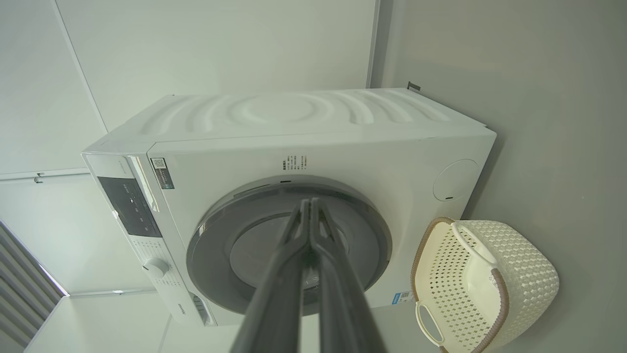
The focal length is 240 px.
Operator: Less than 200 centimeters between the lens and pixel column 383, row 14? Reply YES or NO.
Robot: YES
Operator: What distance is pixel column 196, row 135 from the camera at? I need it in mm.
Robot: 442
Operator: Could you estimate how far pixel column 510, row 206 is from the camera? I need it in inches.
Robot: 19
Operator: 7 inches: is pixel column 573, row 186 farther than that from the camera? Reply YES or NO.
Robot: YES
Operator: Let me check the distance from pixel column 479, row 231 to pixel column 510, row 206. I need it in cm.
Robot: 11
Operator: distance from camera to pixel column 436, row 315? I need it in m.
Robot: 0.59
